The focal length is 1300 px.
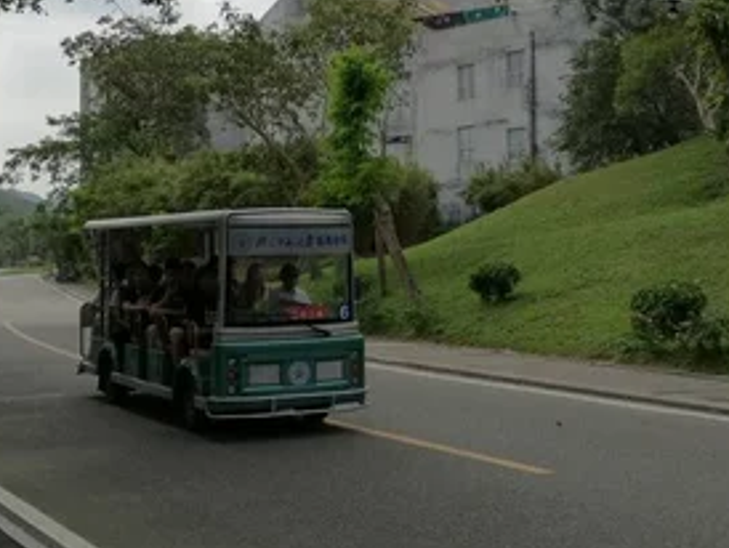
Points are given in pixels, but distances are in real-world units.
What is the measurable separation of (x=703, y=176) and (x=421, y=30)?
106 ft

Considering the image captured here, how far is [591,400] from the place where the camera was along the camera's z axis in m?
17.4

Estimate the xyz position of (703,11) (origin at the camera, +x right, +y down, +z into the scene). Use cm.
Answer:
(540, -418, 2063)

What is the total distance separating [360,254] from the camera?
4753 centimetres

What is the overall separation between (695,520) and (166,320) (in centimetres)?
740

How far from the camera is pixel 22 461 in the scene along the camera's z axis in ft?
41.7

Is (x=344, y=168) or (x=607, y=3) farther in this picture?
(x=607, y=3)

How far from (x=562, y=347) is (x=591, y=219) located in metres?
13.6

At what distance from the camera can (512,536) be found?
28.7 feet

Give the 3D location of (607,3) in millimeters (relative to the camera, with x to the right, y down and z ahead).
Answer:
(8865, -9836, 47183)

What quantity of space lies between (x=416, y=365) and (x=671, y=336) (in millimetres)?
4734

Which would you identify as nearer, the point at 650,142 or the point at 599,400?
the point at 599,400

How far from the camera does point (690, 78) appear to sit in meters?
47.3

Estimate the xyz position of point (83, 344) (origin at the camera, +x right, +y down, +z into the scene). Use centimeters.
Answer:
(-398, 100, 1857)

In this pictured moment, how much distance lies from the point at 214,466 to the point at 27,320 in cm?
2986

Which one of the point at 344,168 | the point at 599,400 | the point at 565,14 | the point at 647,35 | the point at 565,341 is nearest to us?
the point at 599,400

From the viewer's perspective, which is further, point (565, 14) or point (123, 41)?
point (565, 14)

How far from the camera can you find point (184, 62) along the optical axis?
44344 millimetres

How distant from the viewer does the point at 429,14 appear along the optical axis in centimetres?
6975

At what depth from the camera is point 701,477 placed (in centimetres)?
1096

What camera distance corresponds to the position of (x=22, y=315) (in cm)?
4390

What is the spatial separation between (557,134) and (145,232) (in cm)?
4375

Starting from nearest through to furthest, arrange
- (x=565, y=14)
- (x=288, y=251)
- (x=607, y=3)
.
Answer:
(x=288, y=251) < (x=607, y=3) < (x=565, y=14)
